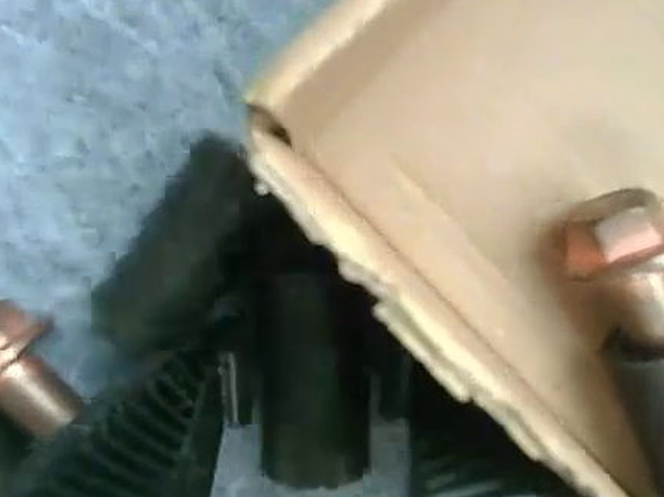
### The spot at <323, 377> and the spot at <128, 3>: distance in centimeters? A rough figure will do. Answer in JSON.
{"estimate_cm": 7}

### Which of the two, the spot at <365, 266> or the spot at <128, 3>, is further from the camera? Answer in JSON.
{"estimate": "spot at <128, 3>"}

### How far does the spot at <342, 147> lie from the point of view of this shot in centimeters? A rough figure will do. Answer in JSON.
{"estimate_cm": 12}

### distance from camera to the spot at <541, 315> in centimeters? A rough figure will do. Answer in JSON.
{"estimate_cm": 13}

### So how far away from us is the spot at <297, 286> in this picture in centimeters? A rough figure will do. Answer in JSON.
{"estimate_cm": 11}

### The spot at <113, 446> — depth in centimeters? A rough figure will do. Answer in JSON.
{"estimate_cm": 9}

